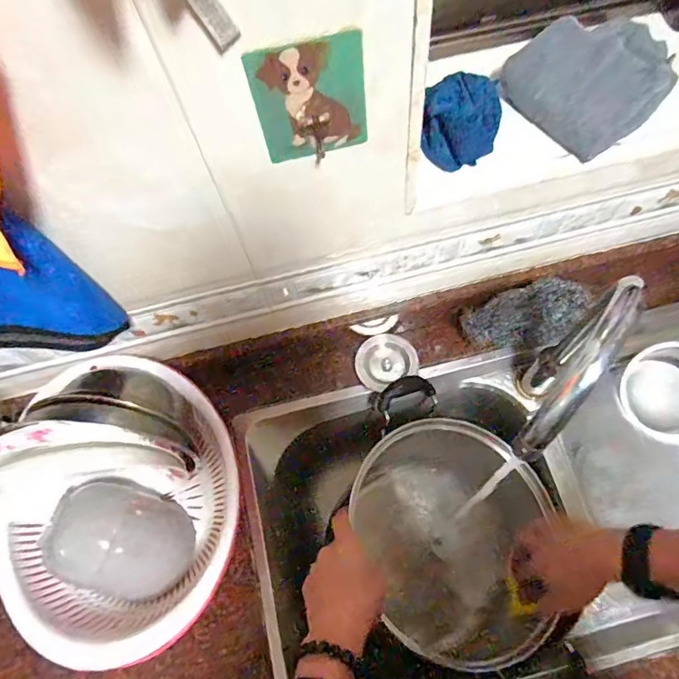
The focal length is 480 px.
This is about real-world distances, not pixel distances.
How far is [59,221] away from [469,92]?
0.365 metres

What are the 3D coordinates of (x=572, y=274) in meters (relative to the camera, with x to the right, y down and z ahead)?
(0.316, -0.086, 0.638)

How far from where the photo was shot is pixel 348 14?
309mm

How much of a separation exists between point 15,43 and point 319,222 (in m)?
0.256

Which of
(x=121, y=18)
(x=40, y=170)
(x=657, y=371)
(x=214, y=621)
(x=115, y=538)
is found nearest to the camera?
(x=121, y=18)

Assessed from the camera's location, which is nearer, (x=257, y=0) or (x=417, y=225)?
(x=257, y=0)

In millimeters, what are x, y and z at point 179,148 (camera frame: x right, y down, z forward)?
(-113, -134, 367)

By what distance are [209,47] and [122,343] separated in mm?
347

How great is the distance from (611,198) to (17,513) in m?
0.736

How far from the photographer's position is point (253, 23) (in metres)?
0.301

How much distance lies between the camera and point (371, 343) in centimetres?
64.6

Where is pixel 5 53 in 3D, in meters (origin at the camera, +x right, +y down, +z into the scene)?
(-0.178, -0.152, 0.288)

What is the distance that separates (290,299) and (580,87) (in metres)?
0.372

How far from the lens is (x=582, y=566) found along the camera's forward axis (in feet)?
1.798

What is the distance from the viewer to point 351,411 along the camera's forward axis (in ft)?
2.186

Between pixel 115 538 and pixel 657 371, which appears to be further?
pixel 657 371

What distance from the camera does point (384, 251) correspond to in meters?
0.544

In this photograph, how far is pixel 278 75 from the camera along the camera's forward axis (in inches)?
13.12

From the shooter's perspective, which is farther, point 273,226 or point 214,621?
point 214,621

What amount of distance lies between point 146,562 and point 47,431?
187mm

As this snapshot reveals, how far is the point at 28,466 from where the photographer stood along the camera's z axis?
489 millimetres

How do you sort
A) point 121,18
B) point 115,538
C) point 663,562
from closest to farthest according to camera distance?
point 121,18, point 663,562, point 115,538

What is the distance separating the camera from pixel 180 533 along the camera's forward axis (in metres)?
0.553
